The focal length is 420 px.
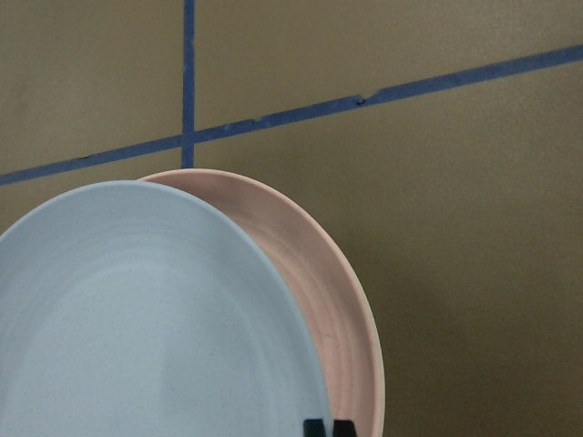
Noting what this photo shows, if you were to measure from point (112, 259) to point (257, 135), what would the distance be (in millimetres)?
127

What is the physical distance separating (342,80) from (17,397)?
10.22 inches

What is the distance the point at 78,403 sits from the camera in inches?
8.13

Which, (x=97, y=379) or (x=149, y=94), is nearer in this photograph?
(x=97, y=379)

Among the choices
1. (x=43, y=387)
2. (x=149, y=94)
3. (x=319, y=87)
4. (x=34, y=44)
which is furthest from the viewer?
(x=34, y=44)

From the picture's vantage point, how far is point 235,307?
19.0cm

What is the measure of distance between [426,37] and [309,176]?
115 mm

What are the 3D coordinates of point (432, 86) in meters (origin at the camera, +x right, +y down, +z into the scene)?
(0.085, -0.080, 0.257)

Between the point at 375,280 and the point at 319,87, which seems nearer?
the point at 375,280

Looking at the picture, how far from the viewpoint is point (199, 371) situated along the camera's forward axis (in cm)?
19.2

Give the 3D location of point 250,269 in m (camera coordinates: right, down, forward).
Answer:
(-0.018, 0.023, 0.181)

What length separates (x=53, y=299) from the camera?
21.7 cm

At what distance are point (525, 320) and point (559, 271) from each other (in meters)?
0.030

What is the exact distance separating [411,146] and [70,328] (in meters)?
0.213

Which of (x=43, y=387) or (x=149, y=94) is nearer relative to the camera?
(x=43, y=387)

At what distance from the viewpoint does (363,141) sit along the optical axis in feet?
0.861

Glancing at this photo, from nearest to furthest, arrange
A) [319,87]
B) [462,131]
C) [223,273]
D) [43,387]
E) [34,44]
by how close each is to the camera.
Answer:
1. [223,273]
2. [43,387]
3. [462,131]
4. [319,87]
5. [34,44]

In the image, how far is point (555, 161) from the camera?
22.4cm

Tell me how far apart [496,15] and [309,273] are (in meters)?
0.194

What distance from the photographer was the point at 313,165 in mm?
269

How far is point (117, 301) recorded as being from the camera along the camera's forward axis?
0.211 metres

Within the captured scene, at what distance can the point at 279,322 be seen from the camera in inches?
6.89

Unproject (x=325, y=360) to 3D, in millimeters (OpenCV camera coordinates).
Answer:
(18, 76, 225)
